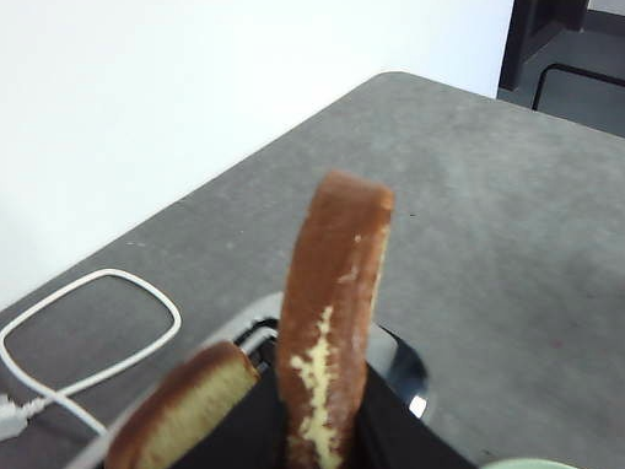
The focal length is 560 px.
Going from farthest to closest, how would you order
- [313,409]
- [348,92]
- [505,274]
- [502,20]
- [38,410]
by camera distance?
[502,20] > [348,92] > [505,274] > [38,410] > [313,409]

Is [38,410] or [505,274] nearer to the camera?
[38,410]

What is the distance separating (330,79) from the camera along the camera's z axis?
101.4 cm

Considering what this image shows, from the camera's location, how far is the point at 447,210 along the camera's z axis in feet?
2.606

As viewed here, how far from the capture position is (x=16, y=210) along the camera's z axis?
635mm

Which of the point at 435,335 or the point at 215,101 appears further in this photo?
the point at 215,101

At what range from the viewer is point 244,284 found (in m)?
0.693

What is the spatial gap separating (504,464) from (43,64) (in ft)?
1.964

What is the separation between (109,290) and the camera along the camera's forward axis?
2.265ft

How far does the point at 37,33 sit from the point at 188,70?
8.15 inches

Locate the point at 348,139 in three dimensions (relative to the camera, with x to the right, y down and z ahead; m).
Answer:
(0.061, -0.162, 0.947)

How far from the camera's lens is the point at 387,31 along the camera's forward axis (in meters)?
1.105

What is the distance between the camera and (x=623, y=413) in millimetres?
548

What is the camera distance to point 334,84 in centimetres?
103.1

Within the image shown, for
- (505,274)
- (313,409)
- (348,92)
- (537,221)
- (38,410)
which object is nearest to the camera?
(313,409)

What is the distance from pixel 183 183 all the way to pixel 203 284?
7.68 inches

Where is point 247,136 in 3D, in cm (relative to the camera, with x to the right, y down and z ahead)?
(-10.4, -15.7, 89.5)

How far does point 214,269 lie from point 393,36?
675mm

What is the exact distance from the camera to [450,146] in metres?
0.921

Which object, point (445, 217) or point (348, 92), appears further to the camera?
point (348, 92)

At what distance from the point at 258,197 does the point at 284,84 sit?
0.698ft

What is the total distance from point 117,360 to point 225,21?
46.3 cm

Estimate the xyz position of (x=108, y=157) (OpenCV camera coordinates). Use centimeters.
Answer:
(-25.4, -9.6, 70.2)
